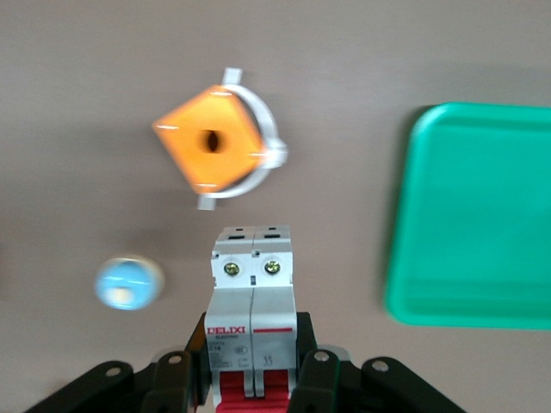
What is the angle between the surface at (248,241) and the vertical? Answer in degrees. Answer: 2°
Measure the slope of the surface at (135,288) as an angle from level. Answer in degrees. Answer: 29°
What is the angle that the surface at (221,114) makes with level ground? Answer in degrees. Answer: 1°
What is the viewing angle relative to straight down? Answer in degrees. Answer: 15°
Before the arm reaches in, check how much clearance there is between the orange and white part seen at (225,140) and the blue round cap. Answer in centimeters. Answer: 8.7 cm
